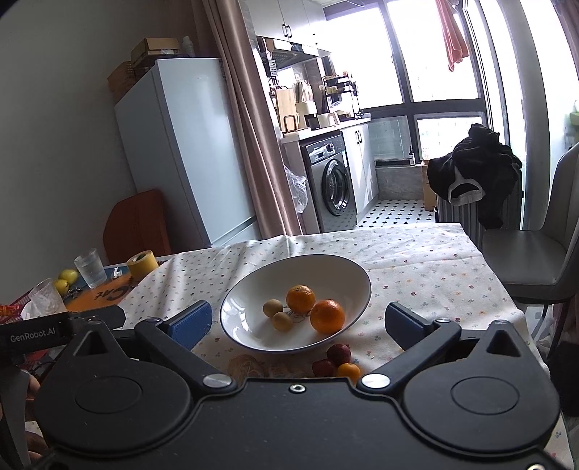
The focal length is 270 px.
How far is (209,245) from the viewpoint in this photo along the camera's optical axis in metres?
1.16

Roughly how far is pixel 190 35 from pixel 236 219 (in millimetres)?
1119

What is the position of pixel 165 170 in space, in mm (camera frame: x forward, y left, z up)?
(1083, 589, 304)

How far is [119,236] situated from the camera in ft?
3.79

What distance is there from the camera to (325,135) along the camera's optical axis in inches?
75.97

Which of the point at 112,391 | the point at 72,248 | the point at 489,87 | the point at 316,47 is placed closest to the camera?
the point at 112,391

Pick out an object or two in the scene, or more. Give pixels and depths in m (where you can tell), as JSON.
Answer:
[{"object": "white bowl", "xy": [336, 274], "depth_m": 0.399}, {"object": "small orange fruit", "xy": [349, 371], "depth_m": 0.240}, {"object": "grey chair", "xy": [535, 260]}]

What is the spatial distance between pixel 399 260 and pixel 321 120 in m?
1.79

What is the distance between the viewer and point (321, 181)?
1844mm

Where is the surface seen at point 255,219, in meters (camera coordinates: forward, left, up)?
(1.383, 0.215, 0.095)

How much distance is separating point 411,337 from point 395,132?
9.590ft

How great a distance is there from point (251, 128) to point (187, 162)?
38.8cm

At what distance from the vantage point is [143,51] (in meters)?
0.85

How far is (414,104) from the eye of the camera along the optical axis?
7.481 feet

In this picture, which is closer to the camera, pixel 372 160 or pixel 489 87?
pixel 489 87

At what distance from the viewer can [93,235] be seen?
1125mm

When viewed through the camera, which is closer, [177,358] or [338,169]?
[177,358]

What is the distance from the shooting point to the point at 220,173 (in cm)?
118.4
